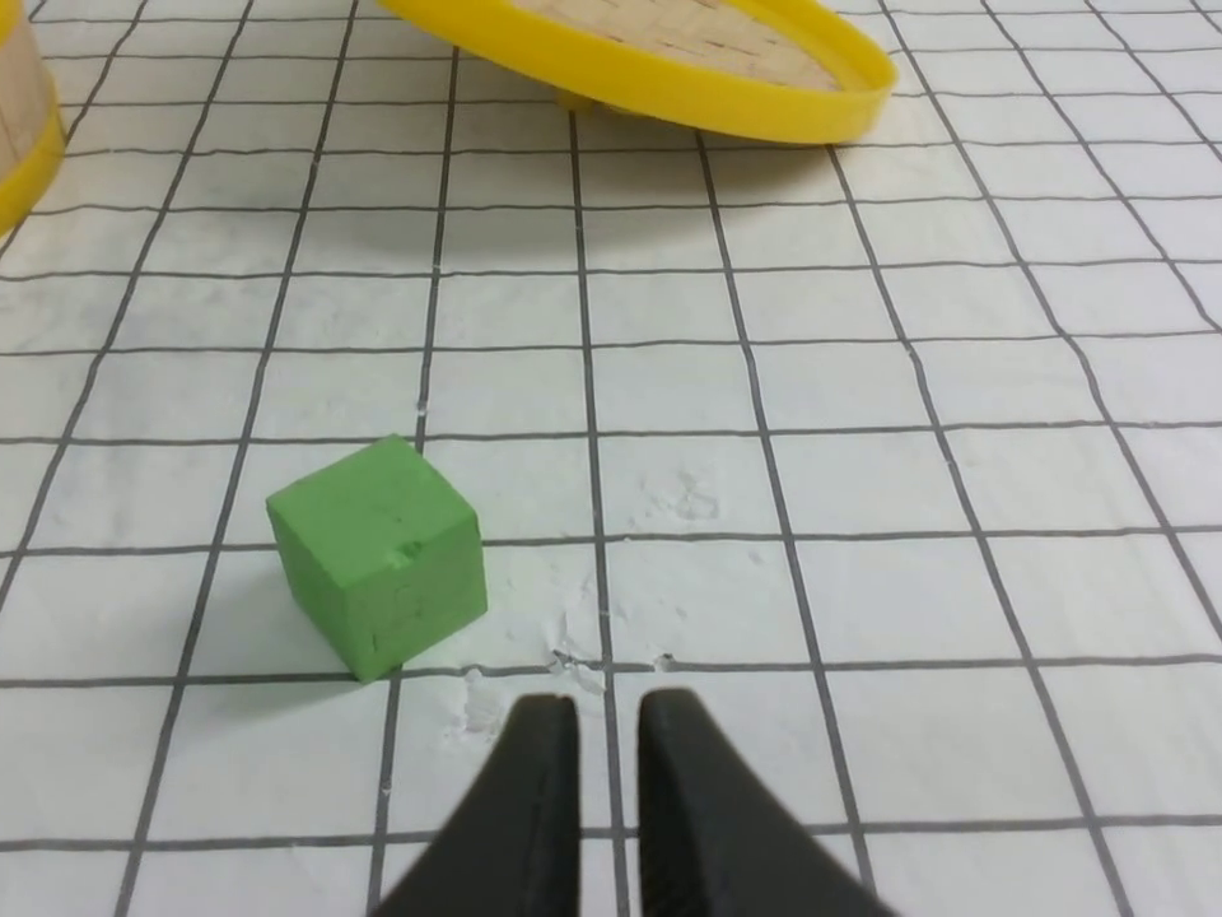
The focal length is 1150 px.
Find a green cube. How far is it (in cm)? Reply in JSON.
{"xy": [377, 533], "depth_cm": 22.1}
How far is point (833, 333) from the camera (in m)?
0.326
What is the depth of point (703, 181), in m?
0.386
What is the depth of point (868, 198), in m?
0.378
